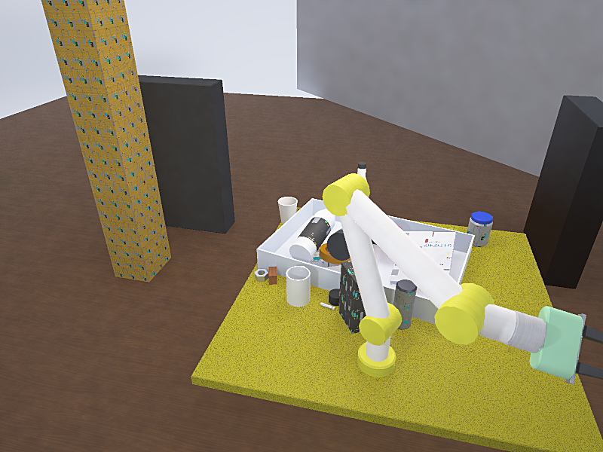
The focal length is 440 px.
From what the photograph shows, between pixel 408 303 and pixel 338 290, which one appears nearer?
pixel 408 303

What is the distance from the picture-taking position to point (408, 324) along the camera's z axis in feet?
3.824

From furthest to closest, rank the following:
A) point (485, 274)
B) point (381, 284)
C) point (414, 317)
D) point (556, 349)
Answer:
point (485, 274), point (414, 317), point (381, 284), point (556, 349)

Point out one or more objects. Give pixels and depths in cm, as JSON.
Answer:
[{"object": "cylinder", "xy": [334, 297], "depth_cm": 124.7}, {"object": "bottle", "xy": [313, 236], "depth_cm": 136.8}, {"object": "cup", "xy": [287, 208], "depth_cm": 160.7}, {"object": "can", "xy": [405, 301], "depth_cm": 112.1}]

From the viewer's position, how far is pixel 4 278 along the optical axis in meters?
2.433

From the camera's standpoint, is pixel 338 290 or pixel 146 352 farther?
pixel 146 352

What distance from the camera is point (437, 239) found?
1.426 m

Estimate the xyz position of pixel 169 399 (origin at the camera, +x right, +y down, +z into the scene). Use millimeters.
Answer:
(-525, 693, 1743)

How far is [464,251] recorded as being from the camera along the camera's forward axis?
148.8 cm

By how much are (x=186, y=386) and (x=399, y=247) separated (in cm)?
135.7

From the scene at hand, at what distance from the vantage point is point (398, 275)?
4.395 feet

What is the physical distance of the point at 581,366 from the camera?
0.663m

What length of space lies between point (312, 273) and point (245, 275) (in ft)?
3.931

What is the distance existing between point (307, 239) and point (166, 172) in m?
1.650

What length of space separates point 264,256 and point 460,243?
0.667 metres

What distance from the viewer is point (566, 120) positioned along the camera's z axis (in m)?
2.326

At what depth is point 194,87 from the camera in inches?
94.04

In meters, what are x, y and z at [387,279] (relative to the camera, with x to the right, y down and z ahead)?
(0.269, 0.166, 1.362)
